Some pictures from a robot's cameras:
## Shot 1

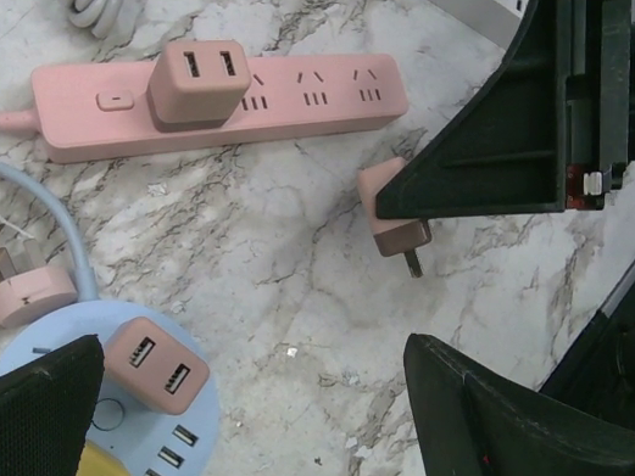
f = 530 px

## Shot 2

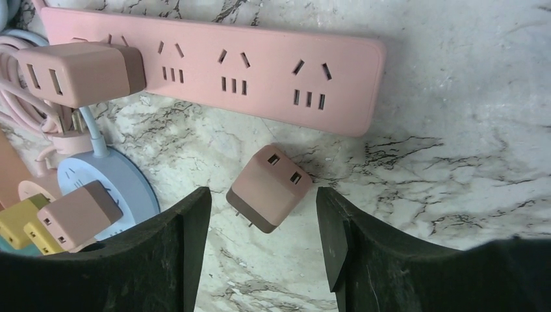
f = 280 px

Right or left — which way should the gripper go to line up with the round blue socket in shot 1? left
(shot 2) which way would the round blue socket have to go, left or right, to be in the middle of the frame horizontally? right
